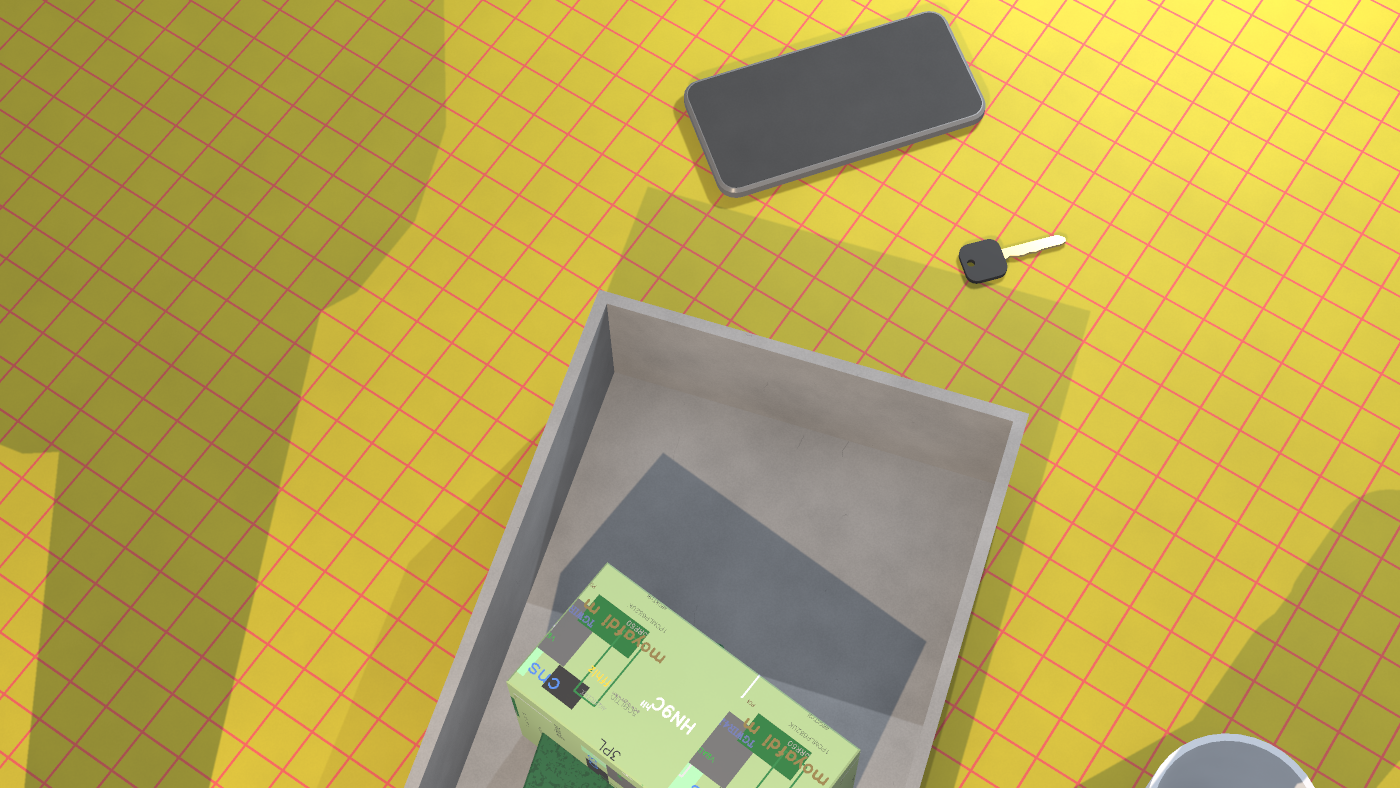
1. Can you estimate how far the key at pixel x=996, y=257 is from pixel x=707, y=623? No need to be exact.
Roughly 236 millimeters
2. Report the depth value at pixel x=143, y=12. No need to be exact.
Roughly 1153 millimeters
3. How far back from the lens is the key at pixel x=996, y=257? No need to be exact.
Roughly 1082 millimeters
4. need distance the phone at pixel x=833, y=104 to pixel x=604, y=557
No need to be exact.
Roughly 266 millimeters
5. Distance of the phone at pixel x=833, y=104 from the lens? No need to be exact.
Roughly 1114 millimeters
